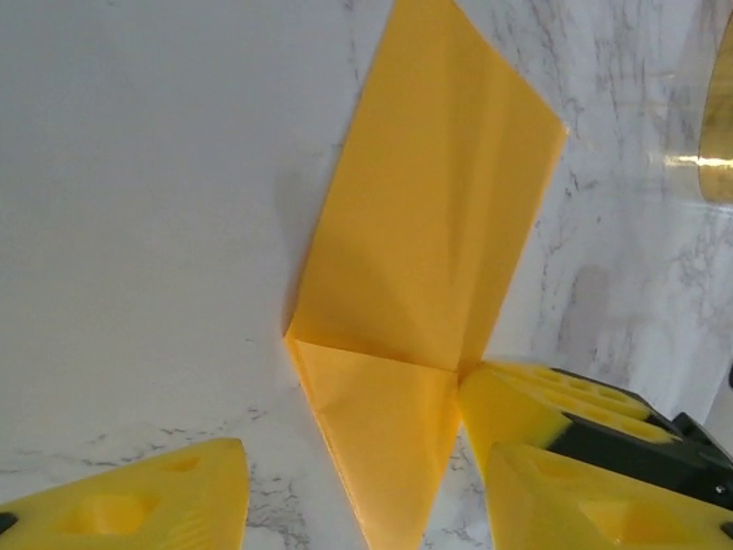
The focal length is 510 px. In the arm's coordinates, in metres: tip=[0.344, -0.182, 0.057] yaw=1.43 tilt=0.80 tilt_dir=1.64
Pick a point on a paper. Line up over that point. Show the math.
Paper: at (430, 234)
Where the gripper would land: (237, 380)
Gap right in the picture ≈ 0.070 m
Gap up in the picture ≈ 0.026 m
Picture right, in the arm's axes = (cos(yaw), sin(yaw)) = (cos(1.43), sin(1.43)) = (0.140, 0.990)
Picture up, in the arm's axes = (-sin(yaw), cos(yaw)) = (-0.990, 0.140)
Move = gap right × picture right + gap up × picture up = 0.070 × (0.140, 0.990) + 0.026 × (-0.990, 0.140) = (-0.016, 0.073) m
Target = tip + move = (0.344, -0.182) + (-0.016, 0.073) = (0.328, -0.109) m
Length of the move = √((-0.016)² + 0.073²) = 0.075 m
Lined up to begin with (within 0.02 m)? 0.075 ≥ 0.02, so no
